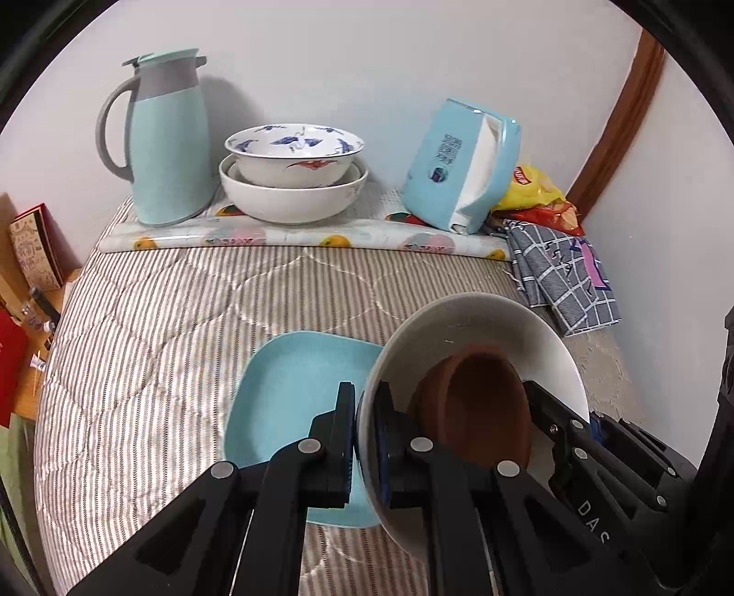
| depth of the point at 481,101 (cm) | 35.7 |
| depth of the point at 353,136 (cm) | 33.6 |
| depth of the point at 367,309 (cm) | 30.1 |
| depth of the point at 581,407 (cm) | 11.0 |
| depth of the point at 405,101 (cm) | 35.5 |
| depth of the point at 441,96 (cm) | 34.9 |
